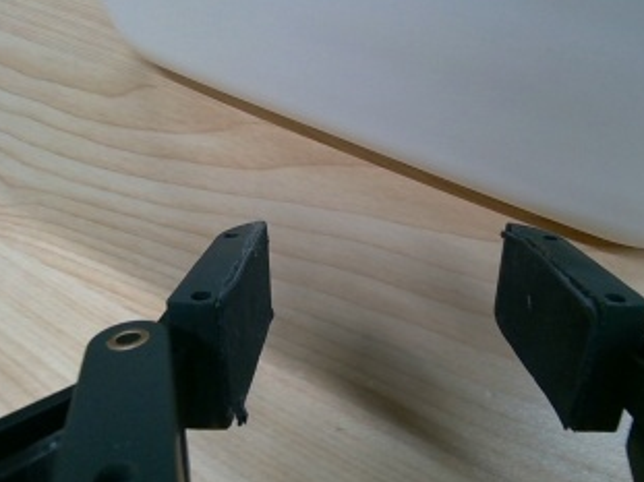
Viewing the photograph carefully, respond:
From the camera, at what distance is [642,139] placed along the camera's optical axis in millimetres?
103

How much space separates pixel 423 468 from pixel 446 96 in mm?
98

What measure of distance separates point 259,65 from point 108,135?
7.5cm

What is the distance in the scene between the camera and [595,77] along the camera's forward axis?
0.313ft

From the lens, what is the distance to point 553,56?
0.10 metres

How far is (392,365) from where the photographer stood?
0.417 feet

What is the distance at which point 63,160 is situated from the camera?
0.18 meters

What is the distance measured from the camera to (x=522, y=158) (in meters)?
0.12

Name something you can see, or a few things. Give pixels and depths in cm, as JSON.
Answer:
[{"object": "white rectangular plastic tub", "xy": [487, 96], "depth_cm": 11.4}]

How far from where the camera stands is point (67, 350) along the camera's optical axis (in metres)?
0.14

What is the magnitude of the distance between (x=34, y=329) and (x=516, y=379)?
14.5 centimetres

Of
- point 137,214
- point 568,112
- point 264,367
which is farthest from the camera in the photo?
point 137,214

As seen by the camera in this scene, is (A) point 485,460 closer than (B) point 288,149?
Yes

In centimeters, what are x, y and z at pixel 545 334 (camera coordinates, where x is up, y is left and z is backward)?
(-1.7, -4.2, -8.2)

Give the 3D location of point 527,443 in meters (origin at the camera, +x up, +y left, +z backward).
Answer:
(-0.053, -0.053, -0.113)

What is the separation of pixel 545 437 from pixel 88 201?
0.546 ft

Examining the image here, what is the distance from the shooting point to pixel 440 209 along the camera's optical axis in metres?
0.15
